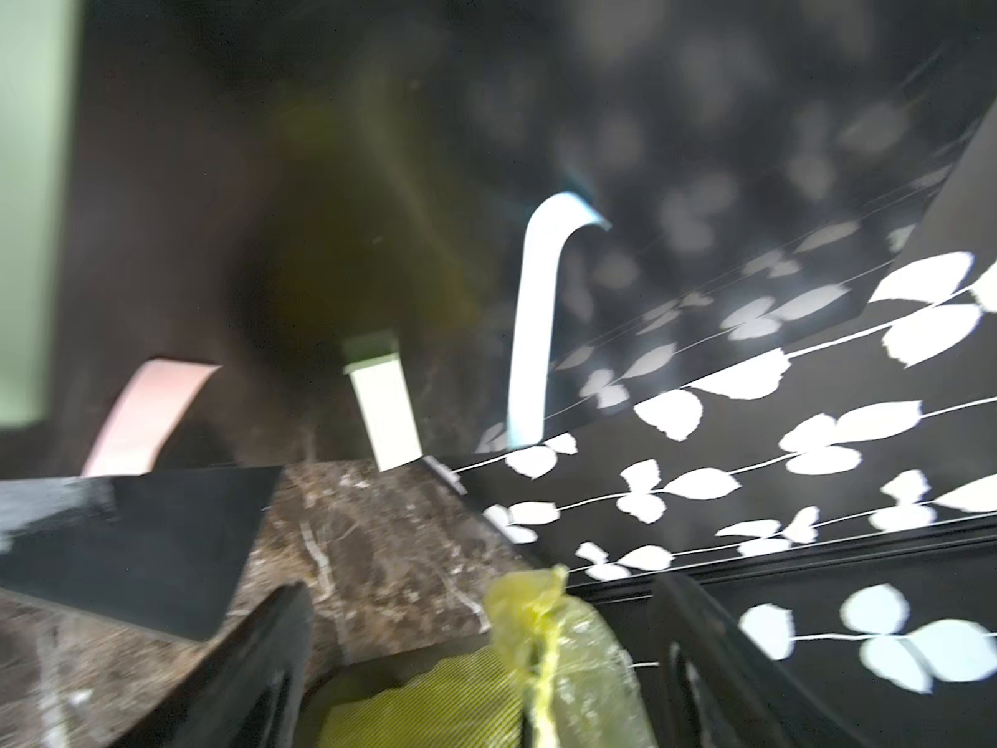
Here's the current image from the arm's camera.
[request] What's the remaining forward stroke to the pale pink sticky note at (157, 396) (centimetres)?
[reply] around 6.8 centimetres
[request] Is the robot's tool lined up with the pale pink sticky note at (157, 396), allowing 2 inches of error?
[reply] nope
